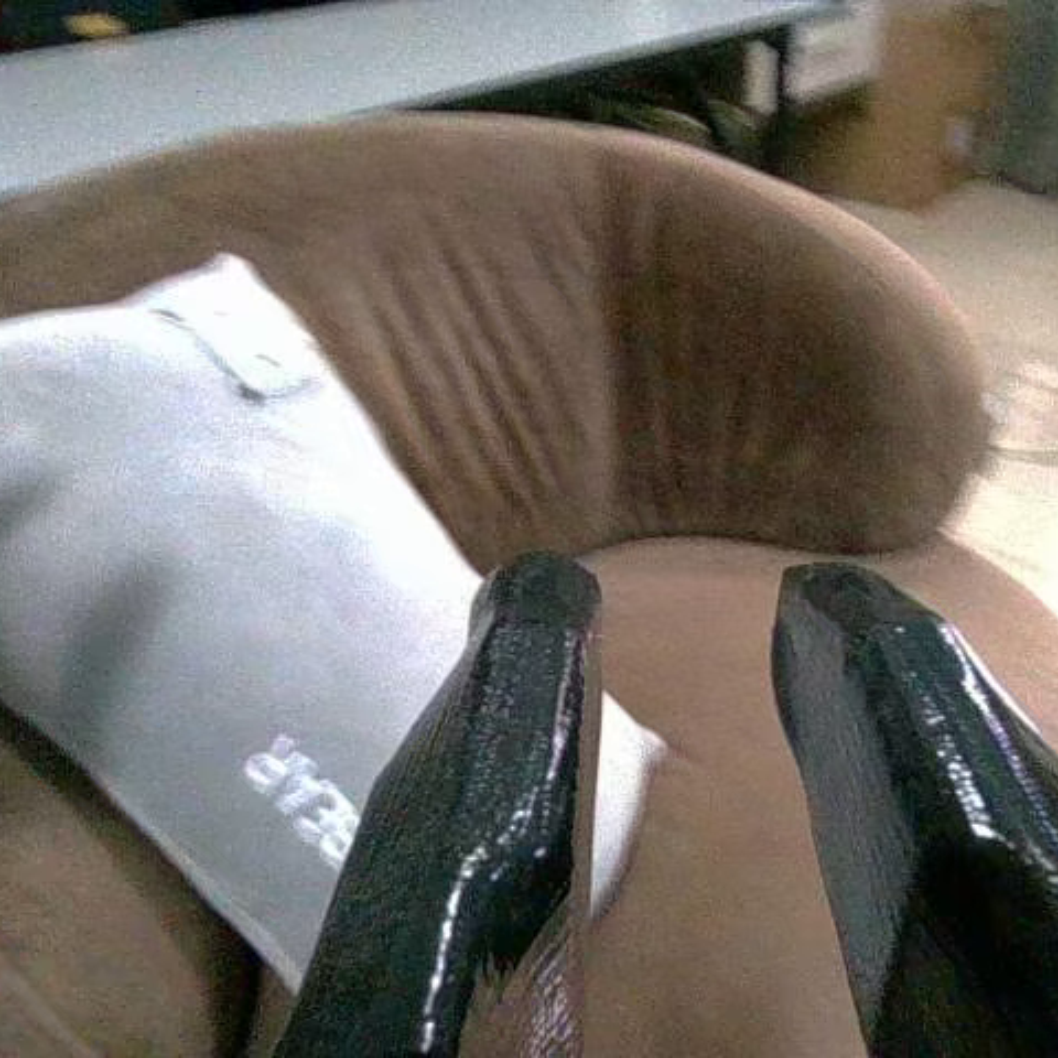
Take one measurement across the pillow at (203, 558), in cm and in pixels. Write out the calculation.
Actual size: about 22.7 cm
Endpoints: (46, 731), (351, 398)
Apparent size = sqrt((351 - 46)^2 + (731 - 398)^2) = 452 px
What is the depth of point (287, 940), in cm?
40.4
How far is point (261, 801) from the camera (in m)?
0.394
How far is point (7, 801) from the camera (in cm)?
37.9
